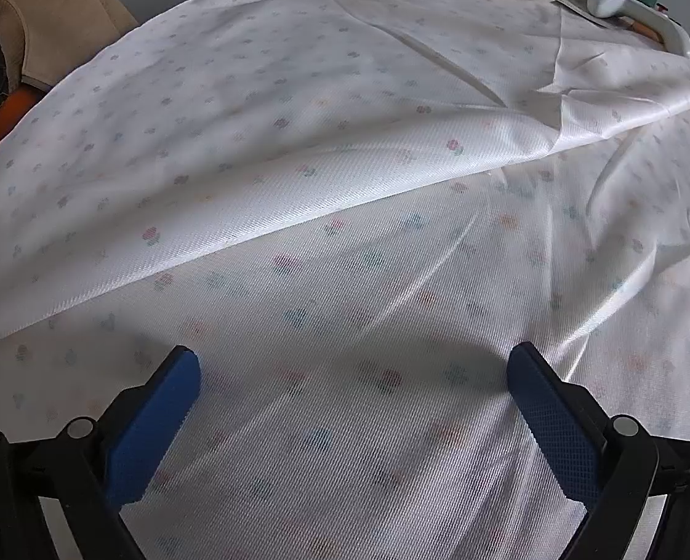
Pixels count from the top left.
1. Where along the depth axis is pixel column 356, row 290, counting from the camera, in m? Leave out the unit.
0.131
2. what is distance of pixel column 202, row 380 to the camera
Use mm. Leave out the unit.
115
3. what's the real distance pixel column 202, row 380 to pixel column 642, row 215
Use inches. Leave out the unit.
8.1
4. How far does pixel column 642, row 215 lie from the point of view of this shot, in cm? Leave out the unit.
14.4
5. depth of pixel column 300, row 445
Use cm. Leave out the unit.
10.5
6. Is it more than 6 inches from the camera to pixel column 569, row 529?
no
